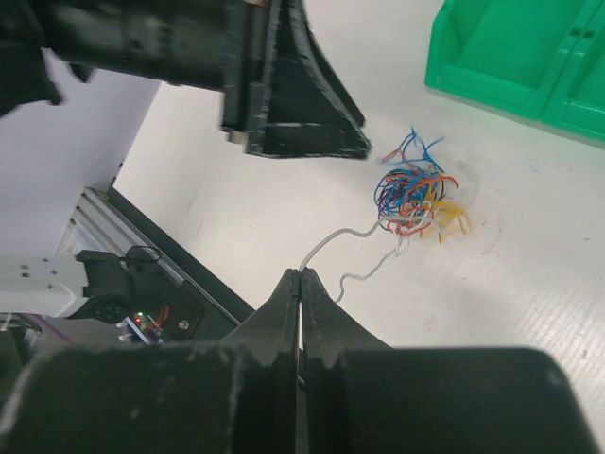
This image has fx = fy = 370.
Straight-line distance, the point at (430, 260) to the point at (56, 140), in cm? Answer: 66.6 cm
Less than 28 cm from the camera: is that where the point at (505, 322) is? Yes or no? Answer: No
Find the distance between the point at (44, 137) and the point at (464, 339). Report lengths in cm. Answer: 72.5 cm
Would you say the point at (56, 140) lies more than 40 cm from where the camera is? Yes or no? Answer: Yes
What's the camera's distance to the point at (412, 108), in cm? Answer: 43.0 cm
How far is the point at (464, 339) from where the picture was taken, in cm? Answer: 36.9 cm
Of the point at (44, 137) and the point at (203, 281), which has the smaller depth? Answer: The point at (203, 281)
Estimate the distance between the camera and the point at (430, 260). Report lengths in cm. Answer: 39.5 cm
